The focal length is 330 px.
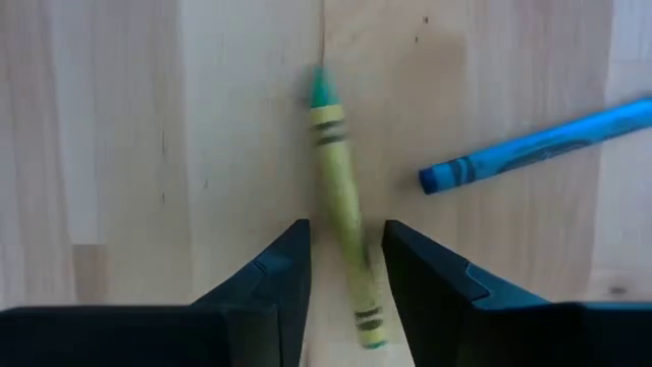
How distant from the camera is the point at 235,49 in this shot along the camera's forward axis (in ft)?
0.332

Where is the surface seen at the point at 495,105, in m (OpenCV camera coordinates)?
(0.052, -0.024, 0.100)

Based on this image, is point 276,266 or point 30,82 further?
point 30,82

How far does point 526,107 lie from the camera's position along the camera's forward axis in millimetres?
100

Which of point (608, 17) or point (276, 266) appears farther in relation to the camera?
point (608, 17)

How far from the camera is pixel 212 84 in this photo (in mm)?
103

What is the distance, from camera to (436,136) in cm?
10.2

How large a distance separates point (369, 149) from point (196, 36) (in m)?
0.064

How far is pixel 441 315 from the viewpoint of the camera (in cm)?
6.9

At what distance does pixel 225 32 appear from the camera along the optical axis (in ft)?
0.330

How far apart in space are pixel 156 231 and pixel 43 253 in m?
0.041

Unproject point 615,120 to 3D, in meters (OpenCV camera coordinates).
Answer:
(0.085, -0.018, 0.096)

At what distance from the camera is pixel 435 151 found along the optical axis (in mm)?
103

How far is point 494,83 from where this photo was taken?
0.326 ft

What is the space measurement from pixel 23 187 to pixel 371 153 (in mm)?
116

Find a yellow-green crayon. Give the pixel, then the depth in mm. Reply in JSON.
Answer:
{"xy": [341, 213], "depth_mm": 104}

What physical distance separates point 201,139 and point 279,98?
0.028 meters
